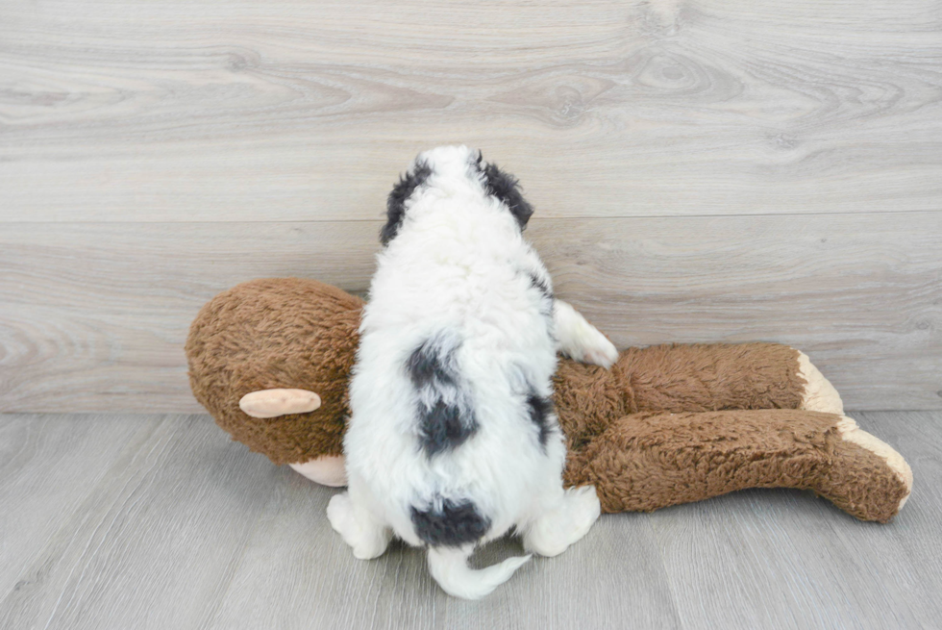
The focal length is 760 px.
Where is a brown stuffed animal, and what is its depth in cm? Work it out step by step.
Pixel: (602, 411)
Opposite edges: (186, 353), (902, 457)
Size in the image = sqrt((902 - 186)^2 + (457 - 353)^2) = 724 px
True size: about 56.0 cm
Distance = focal length * true size / size in the image = 760 * 56.0 / 724 = 58.8 cm
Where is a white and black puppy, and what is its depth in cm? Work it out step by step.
Pixel: (461, 381)
Opposite edges: (461, 146), (461, 596)
Size in the image = 596 - 146 = 450 px
True size: about 30.8 cm
Distance = focal length * true size / size in the image = 760 * 30.8 / 450 = 52.0 cm
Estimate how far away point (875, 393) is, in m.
0.718
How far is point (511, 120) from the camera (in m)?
0.627
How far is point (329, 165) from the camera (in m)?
0.645
